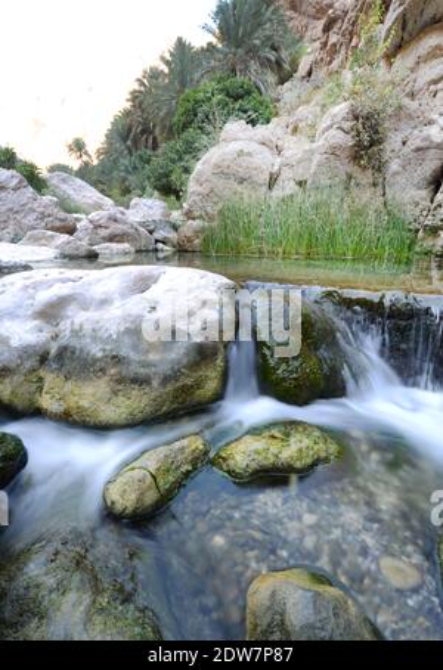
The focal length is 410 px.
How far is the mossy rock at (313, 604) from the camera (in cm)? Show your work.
Edge pixels: (245, 633), (380, 633)
Actual size: about 40.0 cm
Size in pixels = 380 - 245 = 135 px
Distance from the camera = focal length * actual size / size in pixels = 410 * 40.0 / 135 = 121.5 cm
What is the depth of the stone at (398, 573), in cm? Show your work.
Edge pixels: (379, 565), (422, 579)
Actual size: about 15.9 cm
Size in pixels = sqrt((422 - 379)^2 + (579 - 565)^2) = 45 px
Distance from the camera = focal length * actual size / size in pixels = 410 * 15.9 / 45 = 144.9 cm
